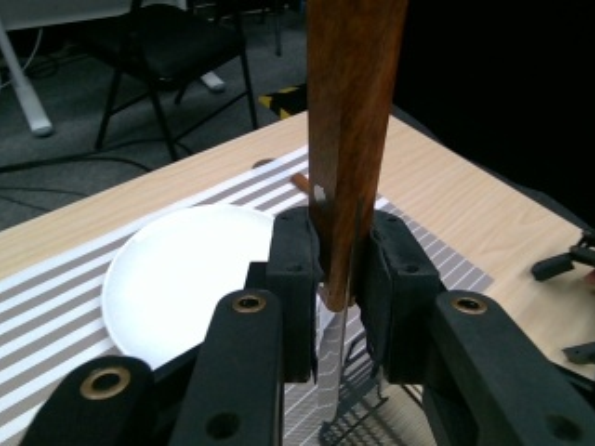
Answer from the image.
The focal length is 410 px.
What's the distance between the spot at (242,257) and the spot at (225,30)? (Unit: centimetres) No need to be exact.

Looks like 115 cm.

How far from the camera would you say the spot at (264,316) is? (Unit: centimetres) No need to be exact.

It's roughly 7 cm from the lens.

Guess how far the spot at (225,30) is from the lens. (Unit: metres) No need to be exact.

1.34 m, roughly.

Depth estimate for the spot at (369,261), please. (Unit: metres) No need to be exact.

0.09 m or so.

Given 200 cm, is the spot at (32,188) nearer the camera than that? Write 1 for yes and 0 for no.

1

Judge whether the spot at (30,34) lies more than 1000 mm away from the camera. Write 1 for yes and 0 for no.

1

